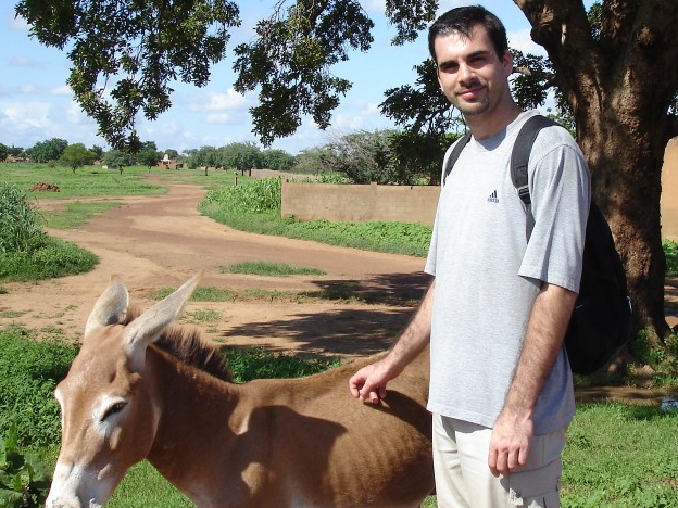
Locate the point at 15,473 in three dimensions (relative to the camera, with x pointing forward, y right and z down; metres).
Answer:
(4.03, -1.42, 0.97)

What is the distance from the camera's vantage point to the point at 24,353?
987 cm

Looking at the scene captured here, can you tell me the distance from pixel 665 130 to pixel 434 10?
18.0 feet

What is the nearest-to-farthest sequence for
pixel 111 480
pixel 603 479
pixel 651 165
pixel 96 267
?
pixel 111 480
pixel 603 479
pixel 651 165
pixel 96 267

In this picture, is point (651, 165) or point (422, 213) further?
point (422, 213)

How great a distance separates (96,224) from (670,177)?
19310mm

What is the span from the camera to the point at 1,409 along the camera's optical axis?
808cm

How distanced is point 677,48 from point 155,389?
31.0 feet

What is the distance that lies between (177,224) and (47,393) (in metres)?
22.4

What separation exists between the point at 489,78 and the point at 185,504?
4.36 meters

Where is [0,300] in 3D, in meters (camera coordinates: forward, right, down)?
(15.48, -5.71, 0.78)

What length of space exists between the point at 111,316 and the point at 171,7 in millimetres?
9918

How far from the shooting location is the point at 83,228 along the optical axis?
28917mm

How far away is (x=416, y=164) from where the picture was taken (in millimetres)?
14762

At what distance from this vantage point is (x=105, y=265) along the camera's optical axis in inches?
796

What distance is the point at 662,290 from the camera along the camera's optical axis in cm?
1176

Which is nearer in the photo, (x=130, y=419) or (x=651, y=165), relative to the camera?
(x=130, y=419)

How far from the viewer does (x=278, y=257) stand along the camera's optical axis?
2256 cm

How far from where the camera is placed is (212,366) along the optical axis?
137 inches

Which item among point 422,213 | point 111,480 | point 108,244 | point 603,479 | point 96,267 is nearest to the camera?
point 111,480

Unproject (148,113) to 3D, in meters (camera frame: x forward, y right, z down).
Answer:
(12.65, -2.66, -1.97)

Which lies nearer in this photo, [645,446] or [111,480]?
[111,480]

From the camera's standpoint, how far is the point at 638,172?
1111cm
